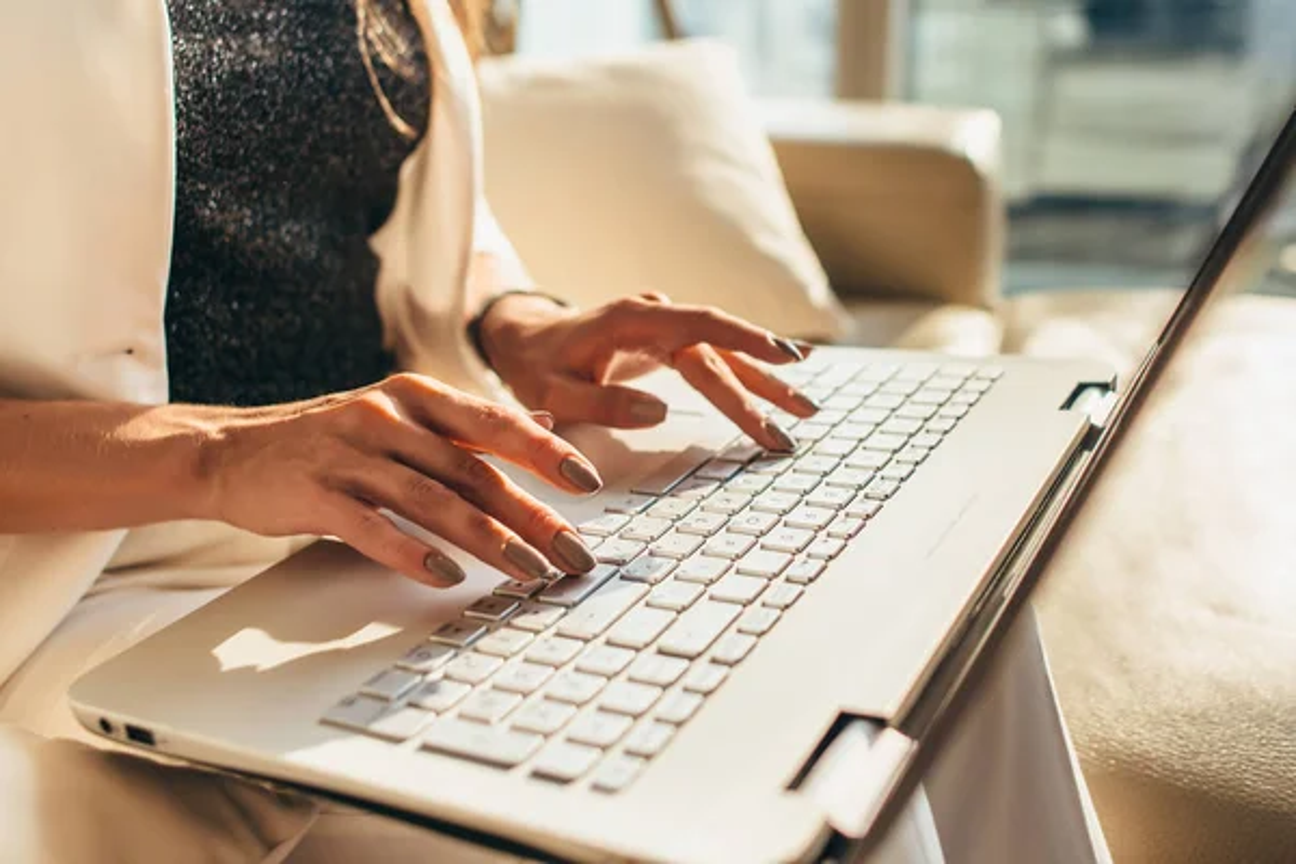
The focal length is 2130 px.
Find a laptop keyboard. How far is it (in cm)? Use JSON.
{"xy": [666, 586], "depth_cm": 84.2}
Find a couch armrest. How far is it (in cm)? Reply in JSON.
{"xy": [895, 195], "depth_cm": 176.1}
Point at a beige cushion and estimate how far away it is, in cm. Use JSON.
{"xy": [649, 184], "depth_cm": 164.0}
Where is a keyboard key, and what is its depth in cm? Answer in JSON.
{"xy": [482, 741], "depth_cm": 74.0}
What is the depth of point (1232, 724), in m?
1.06
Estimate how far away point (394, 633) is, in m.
0.82
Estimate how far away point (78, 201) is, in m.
1.02
